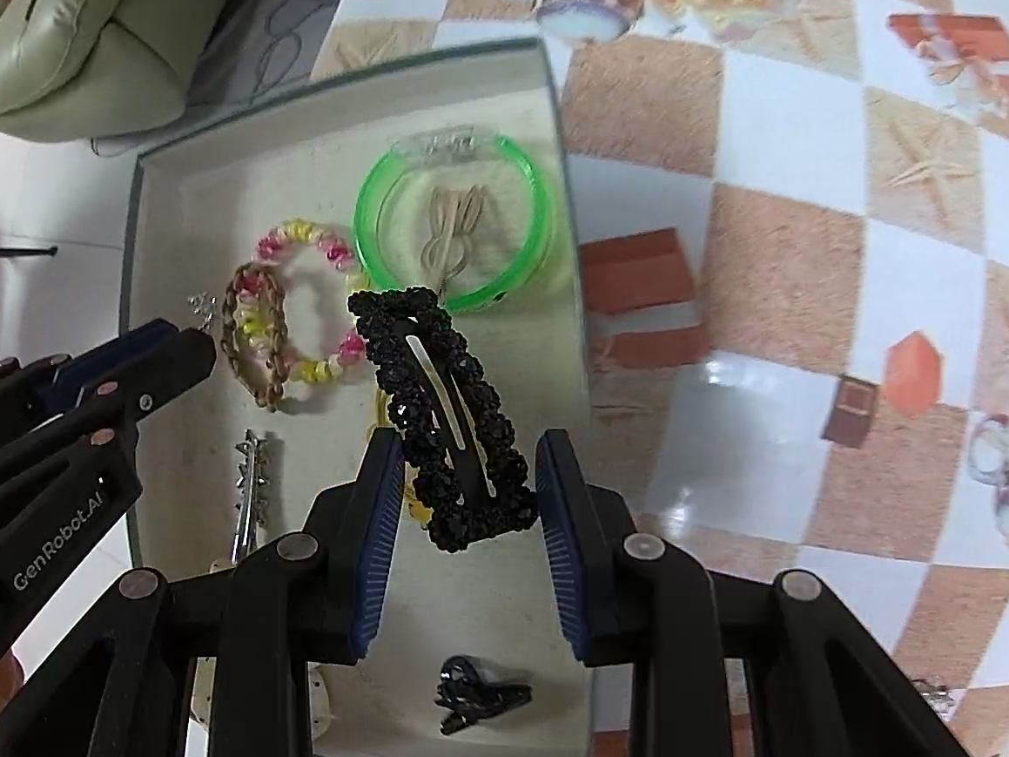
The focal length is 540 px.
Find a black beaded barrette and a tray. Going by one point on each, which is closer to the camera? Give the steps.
Black beaded barrette: pixel (449, 482), depth ≈ 12.7 cm
Tray: pixel (218, 187), depth ≈ 25.8 cm
Depths: 12.7 < 25.8
Answer: black beaded barrette
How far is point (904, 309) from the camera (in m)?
0.160
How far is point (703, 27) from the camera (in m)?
0.198
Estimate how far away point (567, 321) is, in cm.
19.8
